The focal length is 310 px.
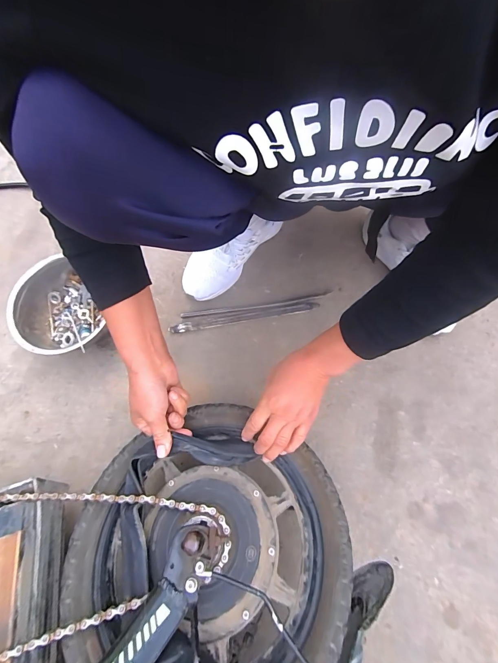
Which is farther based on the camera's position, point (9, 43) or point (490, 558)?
point (490, 558)

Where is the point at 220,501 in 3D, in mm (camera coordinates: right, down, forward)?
(-35, 210, 399)

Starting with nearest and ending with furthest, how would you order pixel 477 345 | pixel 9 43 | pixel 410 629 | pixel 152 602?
pixel 9 43 → pixel 152 602 → pixel 410 629 → pixel 477 345

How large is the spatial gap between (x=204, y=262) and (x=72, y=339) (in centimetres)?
27.6

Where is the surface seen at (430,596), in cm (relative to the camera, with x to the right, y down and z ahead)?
(27.3, 39.4, 48.4)

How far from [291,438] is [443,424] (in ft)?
0.996

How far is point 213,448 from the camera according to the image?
41.8 centimetres

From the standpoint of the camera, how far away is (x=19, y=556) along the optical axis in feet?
1.236

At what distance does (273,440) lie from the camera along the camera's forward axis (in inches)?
15.79

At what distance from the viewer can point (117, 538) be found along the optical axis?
1.350ft

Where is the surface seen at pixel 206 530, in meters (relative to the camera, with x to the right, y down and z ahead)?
(-0.045, 0.215, 0.350)

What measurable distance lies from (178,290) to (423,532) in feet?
1.926

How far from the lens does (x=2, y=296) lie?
2.041 feet

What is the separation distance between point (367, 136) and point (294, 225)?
0.505m

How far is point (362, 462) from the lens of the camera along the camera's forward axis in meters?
0.527

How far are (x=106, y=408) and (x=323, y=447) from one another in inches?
15.21

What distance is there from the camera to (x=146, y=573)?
14.00 inches

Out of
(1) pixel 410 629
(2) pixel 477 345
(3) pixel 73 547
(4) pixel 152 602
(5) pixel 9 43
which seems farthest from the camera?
(2) pixel 477 345

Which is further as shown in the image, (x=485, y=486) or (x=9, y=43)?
(x=485, y=486)

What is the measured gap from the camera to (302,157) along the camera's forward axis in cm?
20.0

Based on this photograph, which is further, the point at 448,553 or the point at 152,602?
the point at 448,553

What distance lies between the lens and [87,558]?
380 mm

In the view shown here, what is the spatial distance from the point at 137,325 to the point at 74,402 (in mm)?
282
